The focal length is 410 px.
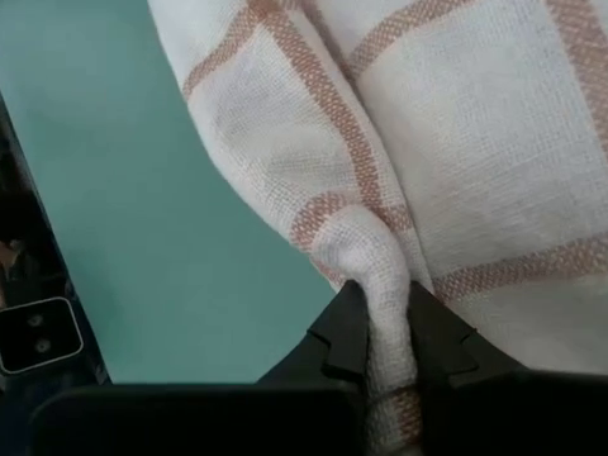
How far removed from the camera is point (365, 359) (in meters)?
0.067

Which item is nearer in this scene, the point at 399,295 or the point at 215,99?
the point at 399,295

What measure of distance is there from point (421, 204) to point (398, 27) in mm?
53

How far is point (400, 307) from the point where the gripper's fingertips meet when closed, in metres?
0.022

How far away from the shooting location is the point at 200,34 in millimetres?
139

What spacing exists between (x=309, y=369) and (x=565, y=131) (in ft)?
0.275

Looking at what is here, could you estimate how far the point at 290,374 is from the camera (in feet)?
0.198

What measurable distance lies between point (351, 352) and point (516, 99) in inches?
3.08

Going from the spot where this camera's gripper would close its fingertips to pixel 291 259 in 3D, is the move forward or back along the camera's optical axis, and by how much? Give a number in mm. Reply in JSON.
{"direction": "forward", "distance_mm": 61}

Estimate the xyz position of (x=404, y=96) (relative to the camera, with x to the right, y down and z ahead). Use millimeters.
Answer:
(30, -39, 119)

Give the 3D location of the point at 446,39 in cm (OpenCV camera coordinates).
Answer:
(3.9, -5.2, 11.1)

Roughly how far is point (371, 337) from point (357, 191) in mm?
40

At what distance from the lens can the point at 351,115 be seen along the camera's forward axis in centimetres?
11.7

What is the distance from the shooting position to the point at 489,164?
0.341 feet

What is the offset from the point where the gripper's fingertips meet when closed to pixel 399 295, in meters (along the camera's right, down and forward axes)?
(0.003, -0.004, -0.018)

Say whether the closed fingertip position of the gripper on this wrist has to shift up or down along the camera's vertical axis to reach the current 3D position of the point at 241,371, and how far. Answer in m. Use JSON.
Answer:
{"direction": "down", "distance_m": 0.053}

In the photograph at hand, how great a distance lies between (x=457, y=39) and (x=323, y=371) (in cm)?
9.5

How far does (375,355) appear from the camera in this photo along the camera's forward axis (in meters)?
0.079

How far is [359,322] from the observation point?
0.079 m

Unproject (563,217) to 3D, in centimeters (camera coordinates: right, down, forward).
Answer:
(6.4, -0.3, 9.7)

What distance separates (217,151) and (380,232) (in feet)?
0.196

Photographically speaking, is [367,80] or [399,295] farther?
[367,80]

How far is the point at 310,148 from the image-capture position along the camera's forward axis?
11.4 cm

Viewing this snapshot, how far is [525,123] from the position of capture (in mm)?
100
